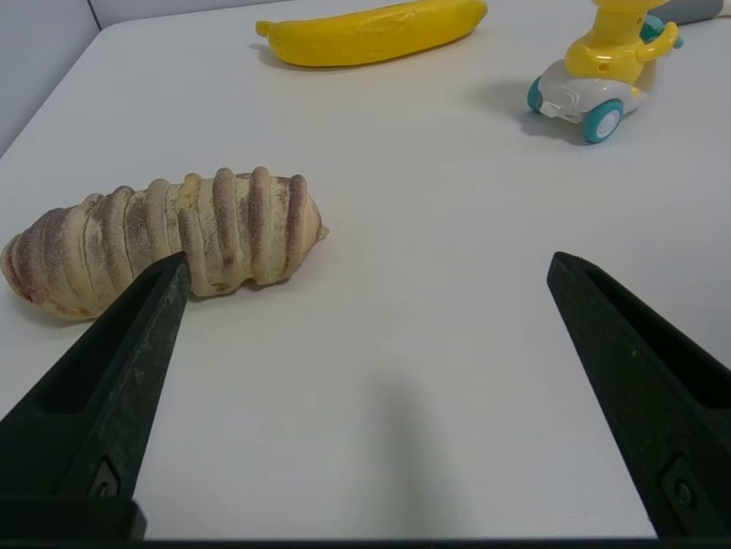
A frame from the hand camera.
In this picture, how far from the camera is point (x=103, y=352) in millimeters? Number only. 86
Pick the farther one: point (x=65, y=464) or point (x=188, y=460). point (x=188, y=460)
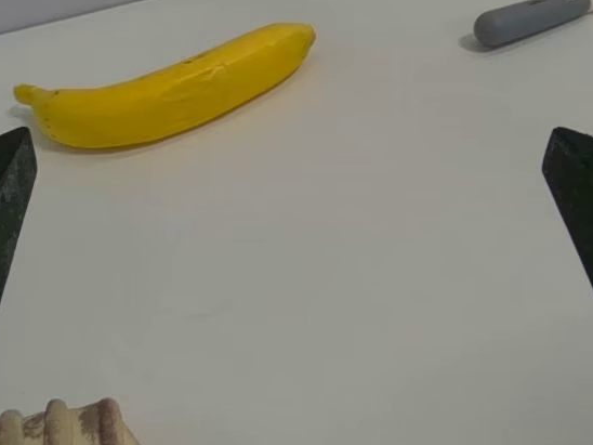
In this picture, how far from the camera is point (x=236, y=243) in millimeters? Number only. 362
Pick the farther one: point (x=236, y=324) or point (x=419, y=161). point (x=419, y=161)
